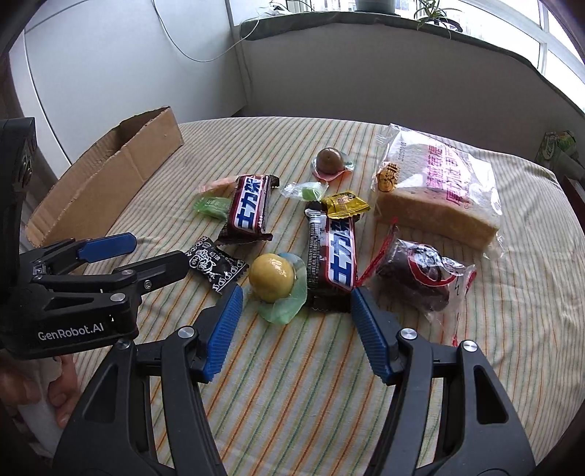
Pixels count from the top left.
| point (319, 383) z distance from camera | 10 centimetres. |
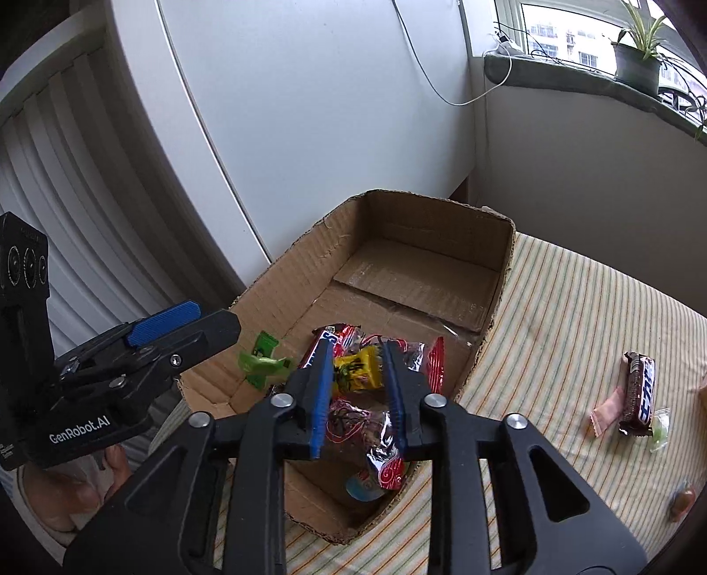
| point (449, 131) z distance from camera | 48 centimetres. |
